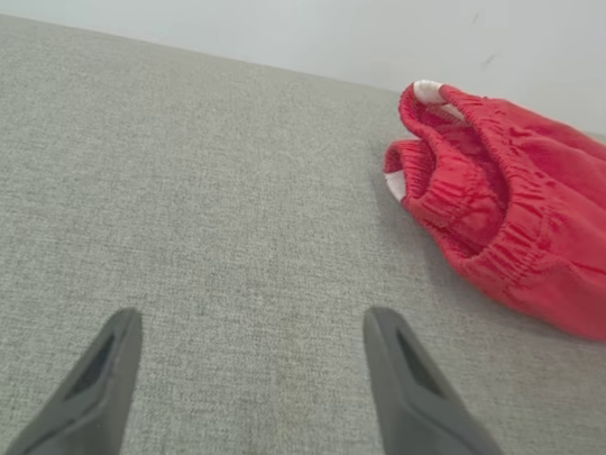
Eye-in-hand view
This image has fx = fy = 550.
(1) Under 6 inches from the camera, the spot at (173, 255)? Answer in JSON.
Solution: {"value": false}
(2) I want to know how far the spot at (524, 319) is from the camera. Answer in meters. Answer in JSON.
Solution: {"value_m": 0.229}
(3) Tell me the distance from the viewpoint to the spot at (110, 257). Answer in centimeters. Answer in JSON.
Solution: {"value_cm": 19.9}
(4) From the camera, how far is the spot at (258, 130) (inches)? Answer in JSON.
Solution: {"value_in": 11.9}
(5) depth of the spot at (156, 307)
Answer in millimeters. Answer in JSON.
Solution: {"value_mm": 186}
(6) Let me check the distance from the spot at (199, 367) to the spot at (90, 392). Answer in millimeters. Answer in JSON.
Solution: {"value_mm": 95}
